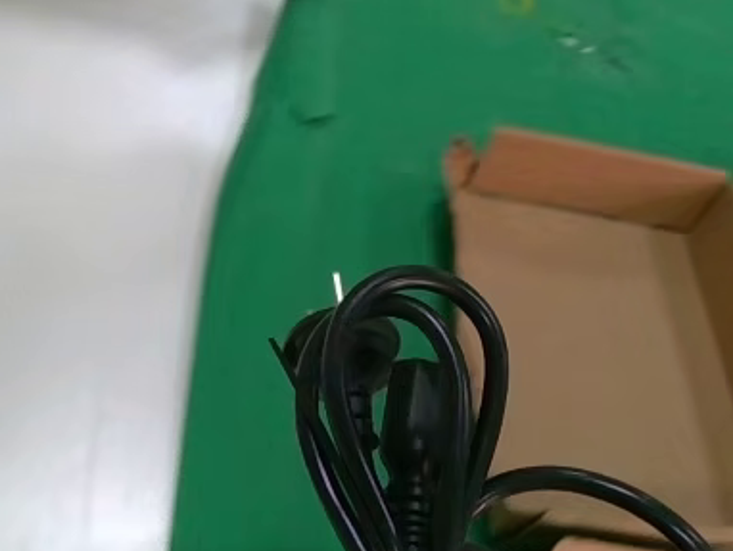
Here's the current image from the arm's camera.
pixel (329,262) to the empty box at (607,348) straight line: 18.5cm
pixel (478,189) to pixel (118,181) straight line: 23.3cm
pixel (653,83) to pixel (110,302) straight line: 48.3cm
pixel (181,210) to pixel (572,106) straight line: 32.4cm
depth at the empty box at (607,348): 47.7cm
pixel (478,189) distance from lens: 51.5cm
